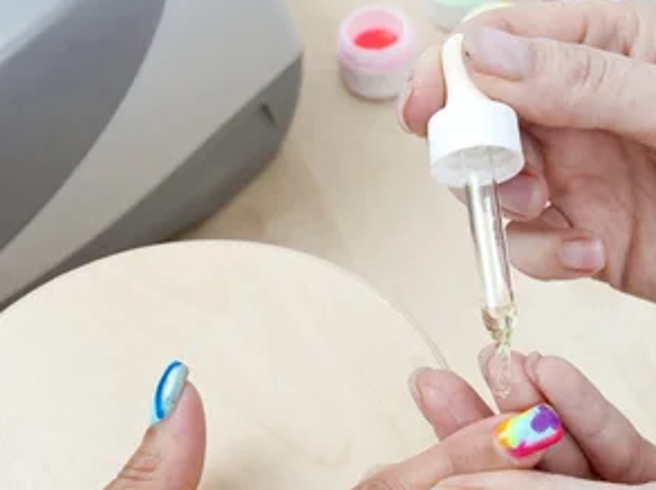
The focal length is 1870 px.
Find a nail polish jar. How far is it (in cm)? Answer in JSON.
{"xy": [375, 52], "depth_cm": 66.9}
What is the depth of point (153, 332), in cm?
55.9
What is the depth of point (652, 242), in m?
0.60
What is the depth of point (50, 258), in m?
0.61
